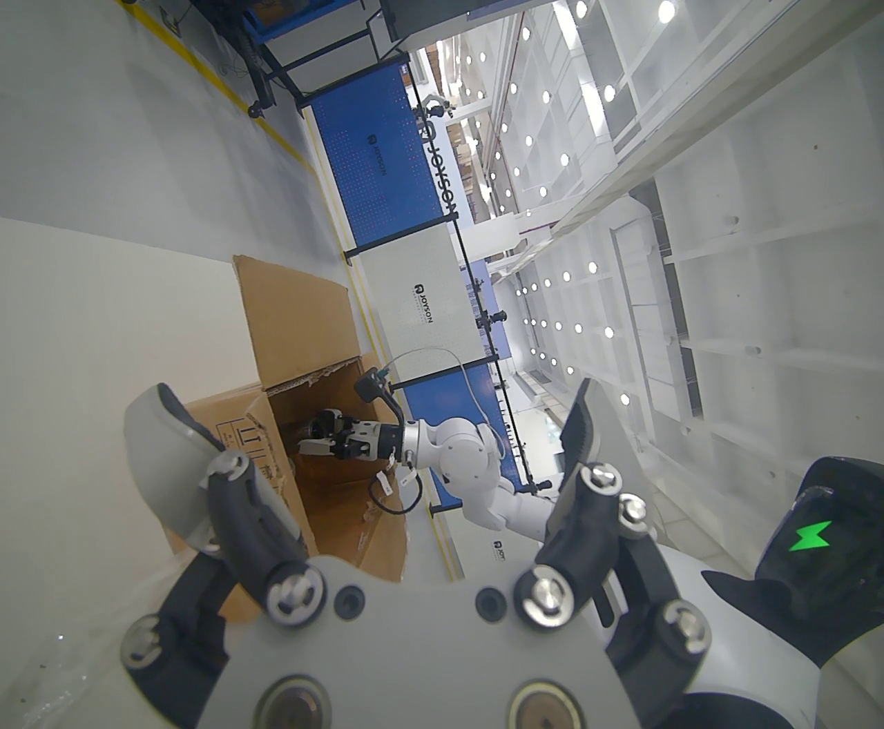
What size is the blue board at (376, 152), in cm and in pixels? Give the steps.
Actual size ≈ 149.3 cm
Edges: (353, 80), (402, 231)
Size in the image = √((402 - 353)² + (231 - 80)²) = 159 px
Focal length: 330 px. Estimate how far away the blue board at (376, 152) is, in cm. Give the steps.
Depth = focal length · actual size / size in the image = 330 · 149.3 / 159 = 309.9 cm
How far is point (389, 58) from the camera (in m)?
2.846
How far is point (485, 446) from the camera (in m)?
0.498
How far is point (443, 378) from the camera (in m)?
3.351
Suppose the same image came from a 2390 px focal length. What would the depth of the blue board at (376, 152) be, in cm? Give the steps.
Depth = focal length · actual size / size in the image = 2390 · 149.3 / 159 = 2244.2 cm
